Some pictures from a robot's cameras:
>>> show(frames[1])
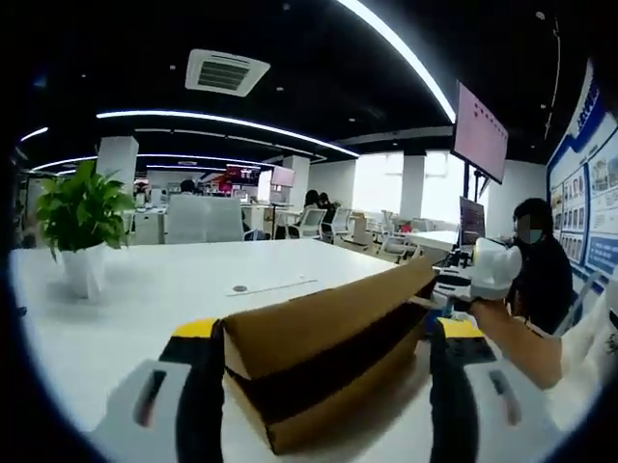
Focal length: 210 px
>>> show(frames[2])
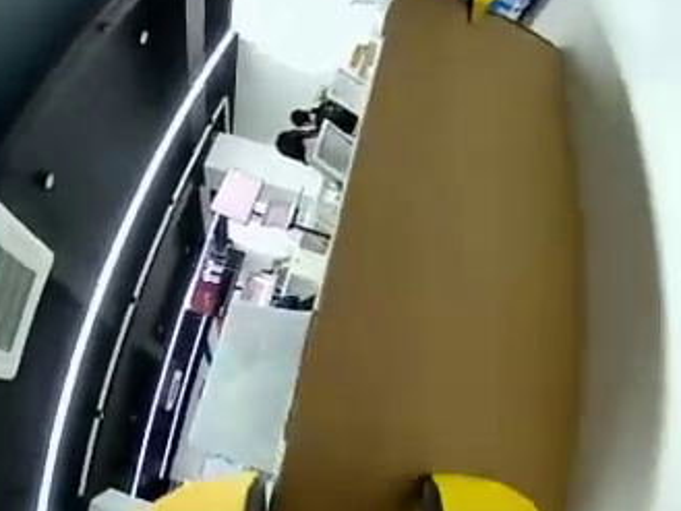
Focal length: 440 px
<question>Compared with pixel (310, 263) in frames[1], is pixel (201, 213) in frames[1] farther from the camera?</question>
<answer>Yes.</answer>
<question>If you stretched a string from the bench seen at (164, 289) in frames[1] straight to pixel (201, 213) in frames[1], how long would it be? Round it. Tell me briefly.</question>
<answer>Around 0.7 meters, point to point.</answer>
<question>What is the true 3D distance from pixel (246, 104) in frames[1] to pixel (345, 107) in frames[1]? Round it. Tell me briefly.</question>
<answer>~1.7 meters</answer>
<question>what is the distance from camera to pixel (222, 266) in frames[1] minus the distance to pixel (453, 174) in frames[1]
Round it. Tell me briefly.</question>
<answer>Just about -3.1 meters.</answer>
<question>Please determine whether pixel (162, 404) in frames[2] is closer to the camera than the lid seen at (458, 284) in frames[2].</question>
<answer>No.</answer>
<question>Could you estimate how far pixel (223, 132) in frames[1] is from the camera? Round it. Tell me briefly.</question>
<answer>About 4.2 meters from the camera.</answer>
